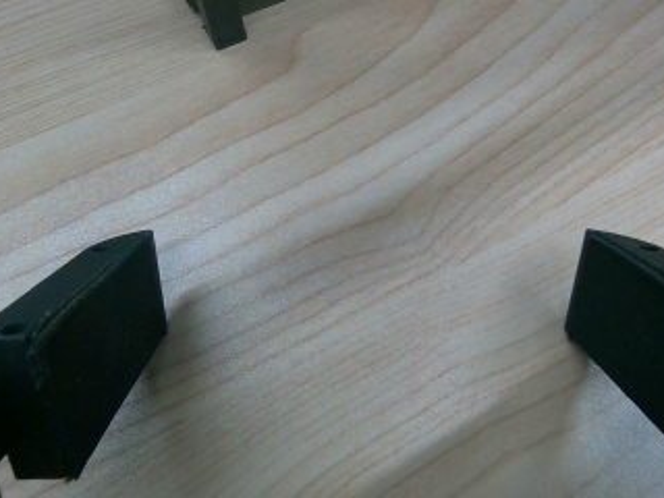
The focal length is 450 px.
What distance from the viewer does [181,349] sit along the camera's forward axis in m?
0.13

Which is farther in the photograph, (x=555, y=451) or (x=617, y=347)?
(x=555, y=451)

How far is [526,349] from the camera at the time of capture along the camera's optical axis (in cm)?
13.0

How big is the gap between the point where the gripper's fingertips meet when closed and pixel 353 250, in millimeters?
32

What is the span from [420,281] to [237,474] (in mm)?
74

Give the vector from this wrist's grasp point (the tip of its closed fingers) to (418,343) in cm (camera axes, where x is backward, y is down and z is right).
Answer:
(-1.8, 2.5, 1.5)

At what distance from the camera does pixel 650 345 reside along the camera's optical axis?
3.17 inches

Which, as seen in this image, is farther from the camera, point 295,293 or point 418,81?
point 418,81

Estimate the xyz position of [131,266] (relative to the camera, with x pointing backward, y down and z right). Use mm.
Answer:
(-88, 3, -39)

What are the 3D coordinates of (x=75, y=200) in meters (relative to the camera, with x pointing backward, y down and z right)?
(-0.150, -0.016, -0.086)

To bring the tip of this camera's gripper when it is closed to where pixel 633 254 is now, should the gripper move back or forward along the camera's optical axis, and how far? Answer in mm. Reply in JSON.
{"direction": "back", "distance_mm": 27}

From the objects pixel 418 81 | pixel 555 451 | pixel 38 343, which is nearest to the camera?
pixel 38 343

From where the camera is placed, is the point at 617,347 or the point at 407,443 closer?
the point at 617,347

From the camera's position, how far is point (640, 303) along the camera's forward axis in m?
0.08

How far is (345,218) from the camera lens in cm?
14.8

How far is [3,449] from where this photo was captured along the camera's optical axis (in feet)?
0.21

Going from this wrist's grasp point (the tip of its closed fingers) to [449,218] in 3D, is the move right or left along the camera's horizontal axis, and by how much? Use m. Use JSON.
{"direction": "right", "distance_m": 0.029}

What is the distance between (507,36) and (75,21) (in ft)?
0.60

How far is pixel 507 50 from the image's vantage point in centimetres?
18.4

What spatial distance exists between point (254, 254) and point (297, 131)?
0.167 ft

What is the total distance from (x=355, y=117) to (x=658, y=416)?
0.419 feet

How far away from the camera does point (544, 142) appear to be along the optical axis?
0.537 feet

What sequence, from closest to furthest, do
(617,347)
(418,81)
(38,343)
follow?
1. (38,343)
2. (617,347)
3. (418,81)

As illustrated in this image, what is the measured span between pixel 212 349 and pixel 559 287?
106 millimetres

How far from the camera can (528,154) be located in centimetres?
16.1

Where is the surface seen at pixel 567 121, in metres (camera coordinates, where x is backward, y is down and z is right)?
(-0.168, -0.048, 0.088)

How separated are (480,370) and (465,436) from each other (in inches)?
0.73
